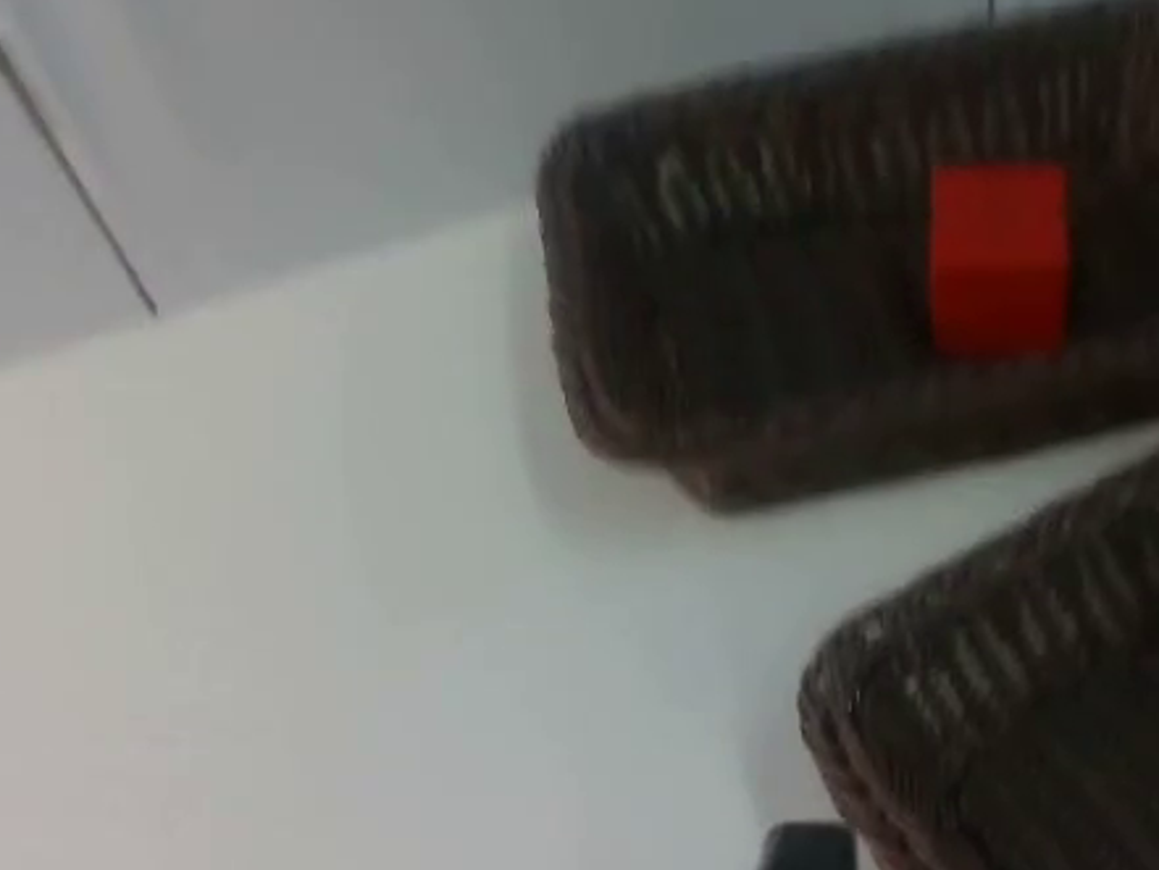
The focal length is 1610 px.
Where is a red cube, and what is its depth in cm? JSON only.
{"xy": [999, 216], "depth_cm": 58.6}
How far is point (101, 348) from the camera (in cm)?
69.9
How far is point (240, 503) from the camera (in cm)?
63.5
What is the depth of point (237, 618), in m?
0.60
